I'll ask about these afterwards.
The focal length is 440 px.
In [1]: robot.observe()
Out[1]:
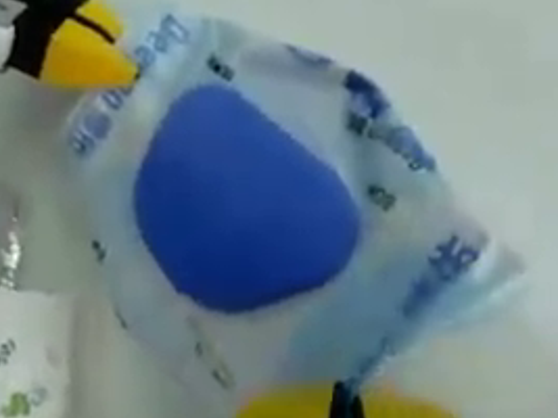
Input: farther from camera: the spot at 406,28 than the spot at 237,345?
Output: Yep.
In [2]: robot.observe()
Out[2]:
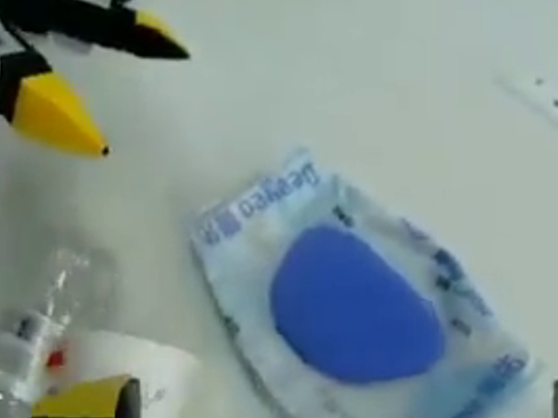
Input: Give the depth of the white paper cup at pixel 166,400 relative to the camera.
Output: 185 mm.
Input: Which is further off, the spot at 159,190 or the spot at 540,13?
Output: The spot at 540,13.
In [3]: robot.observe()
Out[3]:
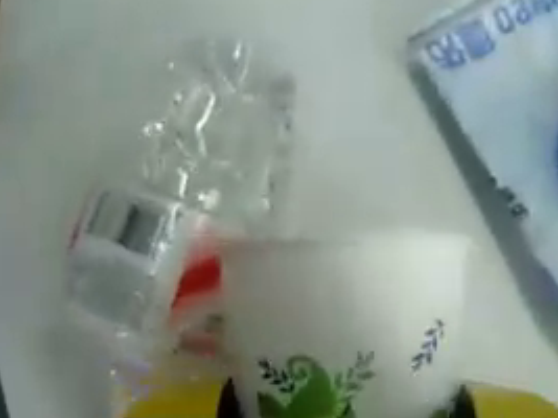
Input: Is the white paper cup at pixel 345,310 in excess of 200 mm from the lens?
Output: Nope.
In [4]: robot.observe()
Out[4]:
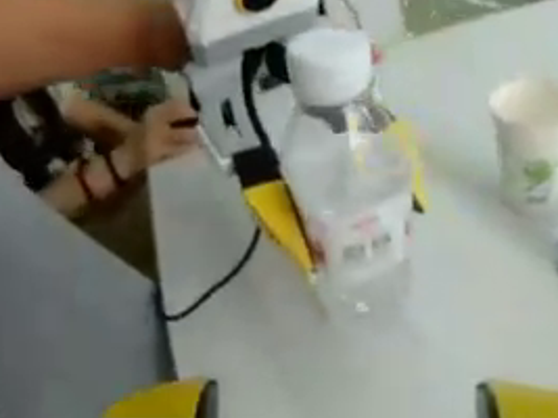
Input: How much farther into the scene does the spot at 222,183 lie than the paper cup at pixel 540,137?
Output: 212 mm.
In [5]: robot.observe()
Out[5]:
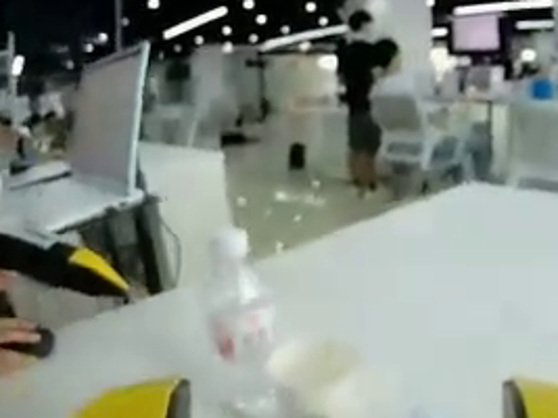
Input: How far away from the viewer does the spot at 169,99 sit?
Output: 4923 mm.
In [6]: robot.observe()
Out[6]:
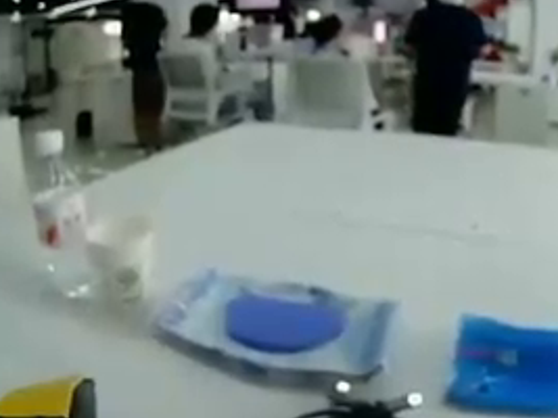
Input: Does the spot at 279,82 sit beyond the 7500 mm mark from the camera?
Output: Nope.
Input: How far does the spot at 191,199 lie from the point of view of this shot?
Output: 737 mm.
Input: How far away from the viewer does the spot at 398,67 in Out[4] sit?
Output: 561 mm.
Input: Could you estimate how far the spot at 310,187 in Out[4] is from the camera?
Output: 187 mm.
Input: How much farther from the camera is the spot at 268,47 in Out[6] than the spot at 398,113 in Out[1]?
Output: 3513 mm.
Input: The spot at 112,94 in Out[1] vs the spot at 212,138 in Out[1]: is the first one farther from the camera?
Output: Yep.
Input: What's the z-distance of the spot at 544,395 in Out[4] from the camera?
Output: 88 mm.
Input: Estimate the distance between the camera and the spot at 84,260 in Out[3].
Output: 126 mm.
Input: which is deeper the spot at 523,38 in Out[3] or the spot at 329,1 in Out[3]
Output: The spot at 329,1 in Out[3].
